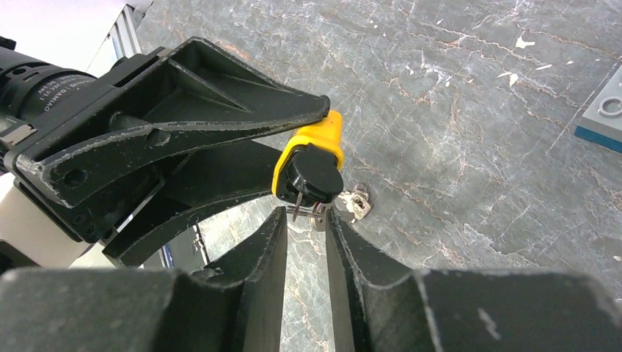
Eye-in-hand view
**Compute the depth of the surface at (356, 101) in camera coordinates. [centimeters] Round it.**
28 cm.

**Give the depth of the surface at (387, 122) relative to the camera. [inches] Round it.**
10 in.

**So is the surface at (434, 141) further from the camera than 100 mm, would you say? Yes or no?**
Yes.

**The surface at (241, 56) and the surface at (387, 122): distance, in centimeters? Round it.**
22 cm.

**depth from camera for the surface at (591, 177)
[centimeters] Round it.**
18 cm.

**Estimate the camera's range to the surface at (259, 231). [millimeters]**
110 mm.

